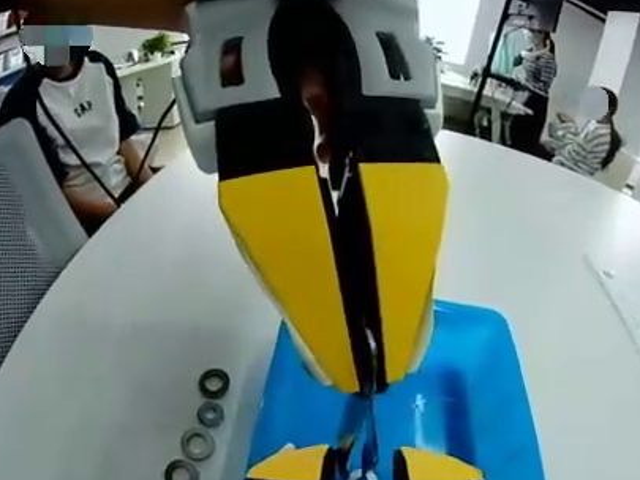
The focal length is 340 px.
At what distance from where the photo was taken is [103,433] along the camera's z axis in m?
0.141

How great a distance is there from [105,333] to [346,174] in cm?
21.7

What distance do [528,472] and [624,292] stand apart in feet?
1.128

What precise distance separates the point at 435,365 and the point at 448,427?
41mm

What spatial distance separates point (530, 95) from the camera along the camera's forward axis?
1.795 metres

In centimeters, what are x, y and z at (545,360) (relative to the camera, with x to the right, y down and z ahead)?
(17.3, 8.8, 20.1)

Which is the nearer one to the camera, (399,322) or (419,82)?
(399,322)

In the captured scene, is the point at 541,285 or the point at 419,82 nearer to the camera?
the point at 419,82

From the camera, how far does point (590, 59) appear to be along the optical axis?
103.81 inches

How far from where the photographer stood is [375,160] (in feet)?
0.237

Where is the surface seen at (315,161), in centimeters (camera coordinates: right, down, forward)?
(-0.1, -1.7, 7.1)

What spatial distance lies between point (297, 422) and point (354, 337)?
4.96 inches

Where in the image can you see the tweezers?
(356,428)

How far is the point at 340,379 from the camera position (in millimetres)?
60

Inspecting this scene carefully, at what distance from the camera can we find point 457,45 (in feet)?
10.727

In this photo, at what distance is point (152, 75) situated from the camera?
8.668 ft

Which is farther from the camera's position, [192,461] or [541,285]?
[541,285]

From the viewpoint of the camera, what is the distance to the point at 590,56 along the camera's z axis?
2618 millimetres
